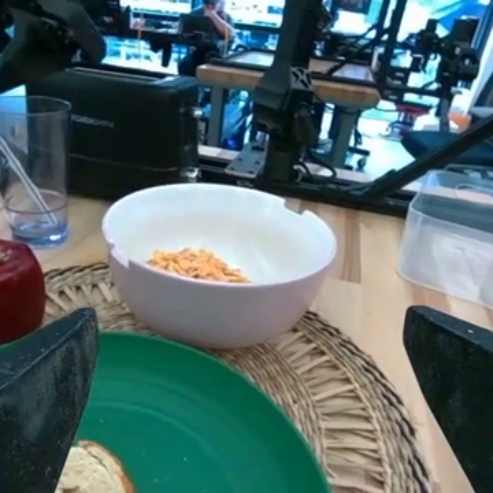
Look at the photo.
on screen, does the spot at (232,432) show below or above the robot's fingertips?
In the image, the spot at (232,432) is below the robot's fingertips.

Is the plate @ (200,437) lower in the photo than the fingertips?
Yep.

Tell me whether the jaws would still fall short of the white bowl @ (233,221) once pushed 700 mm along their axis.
nope

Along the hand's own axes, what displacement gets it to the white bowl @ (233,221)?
Move 9 mm to the right, 65 mm down and 323 mm forward.

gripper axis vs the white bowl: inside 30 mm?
nope

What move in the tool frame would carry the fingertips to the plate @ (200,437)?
Using the gripper's own axes, the move from the fingertips to the plate @ (200,437) is 18 mm to the left, 148 mm down and 124 mm forward.

